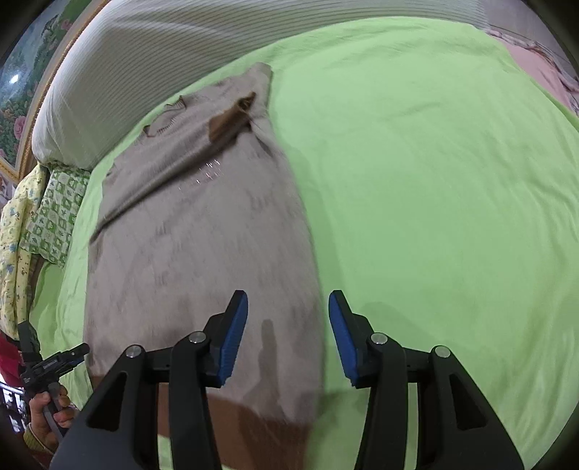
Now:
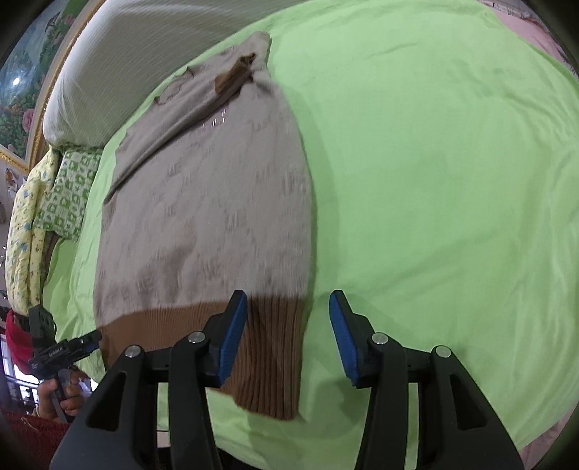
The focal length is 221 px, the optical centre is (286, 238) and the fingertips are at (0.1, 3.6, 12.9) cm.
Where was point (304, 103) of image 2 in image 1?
[313, 179]
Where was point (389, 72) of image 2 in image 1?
[411, 144]
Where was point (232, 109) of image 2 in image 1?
[227, 162]
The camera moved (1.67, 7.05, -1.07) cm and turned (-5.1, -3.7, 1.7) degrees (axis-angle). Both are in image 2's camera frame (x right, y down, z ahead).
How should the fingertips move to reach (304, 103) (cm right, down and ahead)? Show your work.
In image 1: (313, 179)
Lens distortion: too large to triangulate
Depth ≈ 20.1 cm
Right of the camera ≈ 1.9 cm
Down from the camera ≈ -14.2 cm
Offset = (right, down, depth) - fingertips = (1.9, -14.2, 20.1) - (0.1, 3.6, 12.9) = (1.8, -17.8, 7.2) cm
Would the fingertips close on that exact spot? no
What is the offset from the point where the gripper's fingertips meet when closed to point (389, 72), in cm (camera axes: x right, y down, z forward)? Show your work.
In image 1: (411, 144)
Lens distortion: too large to triangulate
Depth ≈ 16.9 cm
Right of the camera ≈ 11.3 cm
Down from the camera ≈ -18.1 cm
Offset = (right, down, depth) - fingertips = (11.3, -18.1, 16.9) - (0.1, 3.6, 12.9) = (11.2, -21.7, 4.0) cm
Would the fingertips close on that exact spot? no
